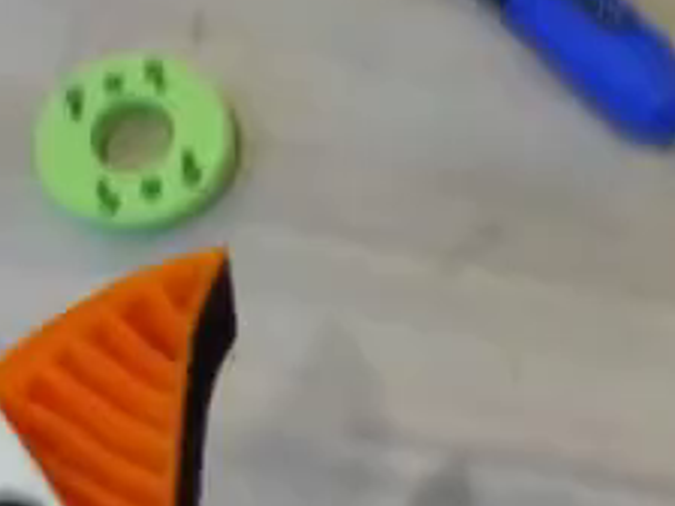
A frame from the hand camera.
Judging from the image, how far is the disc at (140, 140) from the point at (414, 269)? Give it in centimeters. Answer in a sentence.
The estimated distance from the point at (414, 269) to the disc at (140, 140) is 14.6 cm.
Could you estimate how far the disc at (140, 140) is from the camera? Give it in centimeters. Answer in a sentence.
The disc at (140, 140) appears at a camera distance of 54.5 cm.
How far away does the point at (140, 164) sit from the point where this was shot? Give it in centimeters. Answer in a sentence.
The camera sees the point at (140, 164) at a depth of 54.2 cm.
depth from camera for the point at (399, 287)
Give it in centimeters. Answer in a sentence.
In camera coordinates, the point at (399, 287) has a depth of 51.9 cm.
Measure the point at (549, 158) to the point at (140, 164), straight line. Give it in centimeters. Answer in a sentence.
A straight line from the point at (549, 158) to the point at (140, 164) would be 19.7 cm long.
